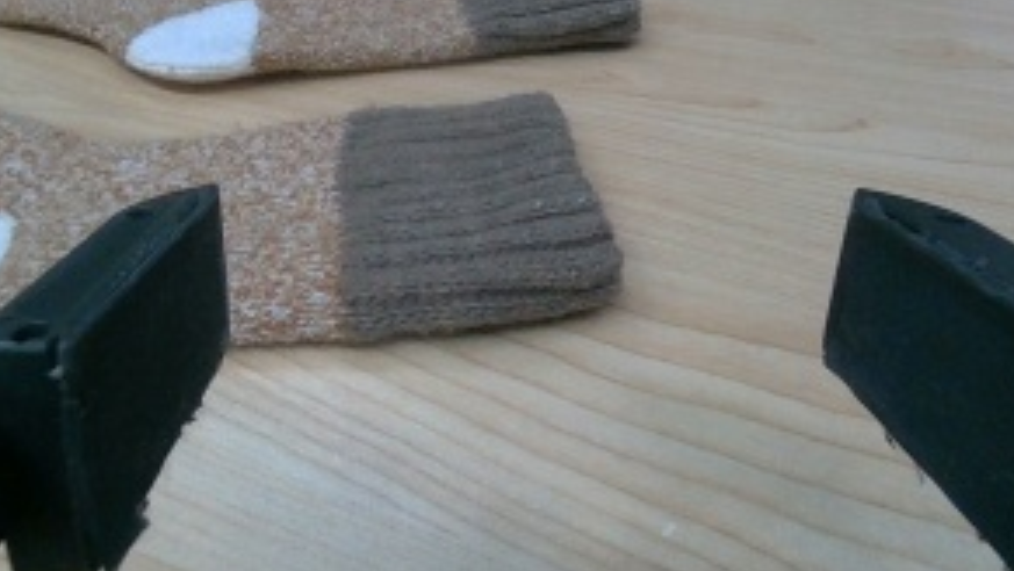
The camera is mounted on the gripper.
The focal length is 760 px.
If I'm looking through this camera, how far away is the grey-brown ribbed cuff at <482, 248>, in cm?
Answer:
about 17.5 centimeters
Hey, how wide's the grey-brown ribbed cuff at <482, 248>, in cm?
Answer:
about 6.2 centimeters
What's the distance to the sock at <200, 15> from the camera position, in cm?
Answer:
about 30.3 centimeters
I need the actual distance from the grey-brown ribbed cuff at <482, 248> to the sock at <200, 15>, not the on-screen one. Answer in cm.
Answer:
about 18.7 centimeters
